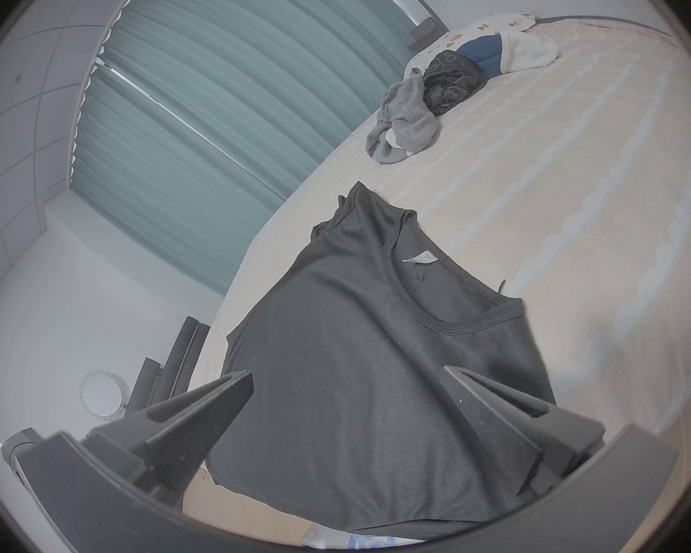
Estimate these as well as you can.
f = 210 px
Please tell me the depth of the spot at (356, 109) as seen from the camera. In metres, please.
1.22 meters
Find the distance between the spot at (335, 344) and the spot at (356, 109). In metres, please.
1.61 meters
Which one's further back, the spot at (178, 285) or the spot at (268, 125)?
the spot at (178, 285)
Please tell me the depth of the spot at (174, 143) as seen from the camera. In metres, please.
1.19 meters
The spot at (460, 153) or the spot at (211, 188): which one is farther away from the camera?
the spot at (211, 188)
